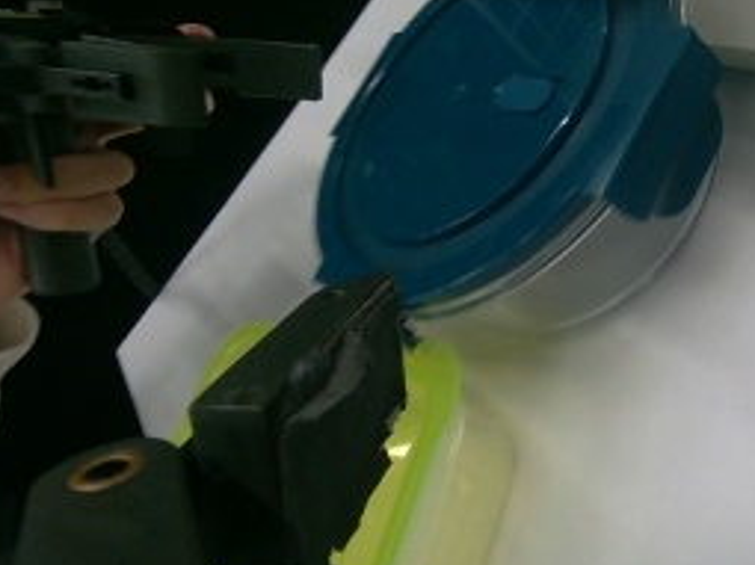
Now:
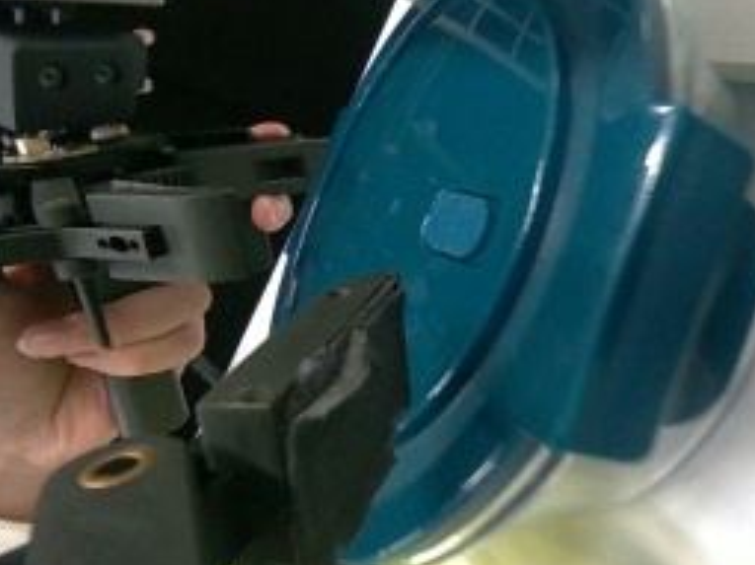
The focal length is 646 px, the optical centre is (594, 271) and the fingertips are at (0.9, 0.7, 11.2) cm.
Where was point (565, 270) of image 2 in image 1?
[608, 112]
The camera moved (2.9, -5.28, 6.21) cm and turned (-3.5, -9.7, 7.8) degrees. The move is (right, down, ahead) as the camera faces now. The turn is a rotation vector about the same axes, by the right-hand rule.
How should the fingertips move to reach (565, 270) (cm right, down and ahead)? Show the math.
In image 1: (608, 112)
Lens distortion: small
Corrected for the turn = (608, 112) rotated by (3.5, 9.7, -7.8) degrees = (694, 59)
Shift in y = 59 - 270 = -211 px
Pixels from centre = 59 - 271 = -212 px
Depth = (focal length * move down - pixels from centre * move ahead) / shift = (646 * (-5.28) - (-212) * 6.21) / (-211) = (-3410.88 - (-1316.52)) / (-211) = -2094.36 / (-211) = 9.9 cm
Right of the camera = (x - centre x) * depth / focal length = (565 - 594) * 9.9 / 646 = -0.4 cm
Down from the camera = (y - centre y) * depth / focal length = (270 - 271) * 9.9 / 646 = 0.0 cm
From the fingertips = (right, down, depth) - fingertips = (-0.4, 0.0, 9.9) - (0.9, 0.7, 11.2) = (-1.3, -0.7, -1.3) cm
Would closing now pinch that exact spot? maybe
